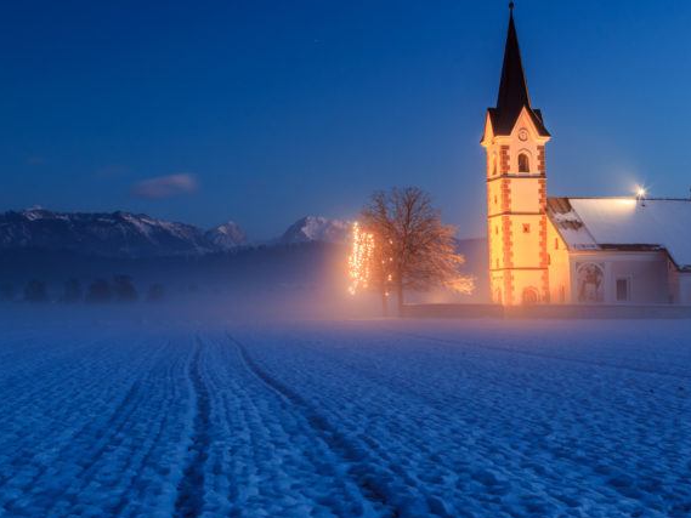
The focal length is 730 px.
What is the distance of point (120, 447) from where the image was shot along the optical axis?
10.7m

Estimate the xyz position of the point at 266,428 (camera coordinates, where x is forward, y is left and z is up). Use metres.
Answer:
(11.91, 1.28, -2.77)

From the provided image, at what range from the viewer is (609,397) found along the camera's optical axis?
50.1 ft

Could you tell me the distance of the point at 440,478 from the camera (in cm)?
857

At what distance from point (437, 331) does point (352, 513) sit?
33.6 metres

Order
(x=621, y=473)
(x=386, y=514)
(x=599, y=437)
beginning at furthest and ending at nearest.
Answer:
(x=599, y=437), (x=621, y=473), (x=386, y=514)

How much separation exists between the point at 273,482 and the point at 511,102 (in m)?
58.1

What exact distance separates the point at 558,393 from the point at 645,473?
710 centimetres

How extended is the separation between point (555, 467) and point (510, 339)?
2519cm

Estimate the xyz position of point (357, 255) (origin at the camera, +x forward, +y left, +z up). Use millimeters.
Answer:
(61483, -1039, 315)

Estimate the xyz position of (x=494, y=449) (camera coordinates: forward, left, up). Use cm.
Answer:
(1015, -207, -264)

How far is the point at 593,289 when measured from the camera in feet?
187

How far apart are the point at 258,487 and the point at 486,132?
58.5 m

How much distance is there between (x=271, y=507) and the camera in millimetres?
7550

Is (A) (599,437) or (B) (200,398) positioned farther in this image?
(B) (200,398)

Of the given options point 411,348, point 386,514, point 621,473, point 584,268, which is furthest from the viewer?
point 584,268

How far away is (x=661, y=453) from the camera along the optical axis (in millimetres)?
9962

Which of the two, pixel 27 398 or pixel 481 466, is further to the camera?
pixel 27 398

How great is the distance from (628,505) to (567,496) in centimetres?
61

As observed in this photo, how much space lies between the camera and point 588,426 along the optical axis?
11.9 meters

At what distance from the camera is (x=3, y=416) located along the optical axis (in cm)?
1388

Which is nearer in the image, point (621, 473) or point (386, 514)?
point (386, 514)

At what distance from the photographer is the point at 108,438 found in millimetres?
11396
